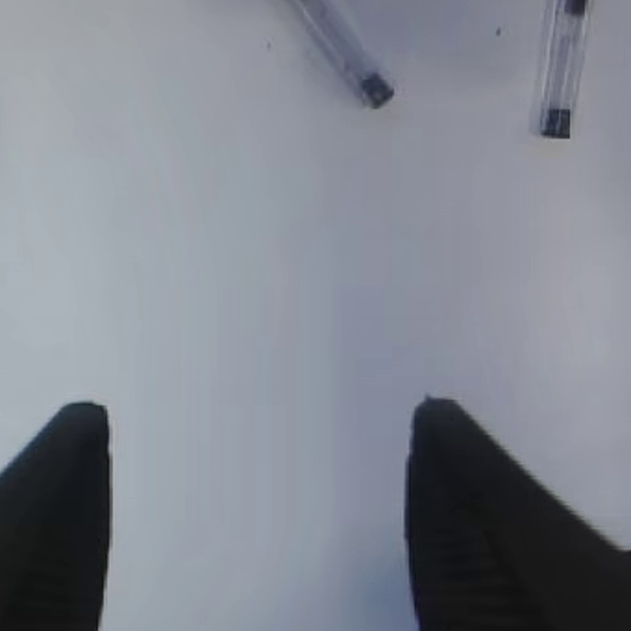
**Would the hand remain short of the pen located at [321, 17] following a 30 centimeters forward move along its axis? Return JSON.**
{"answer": false}

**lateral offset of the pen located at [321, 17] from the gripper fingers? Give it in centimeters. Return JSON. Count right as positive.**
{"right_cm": 1.9}

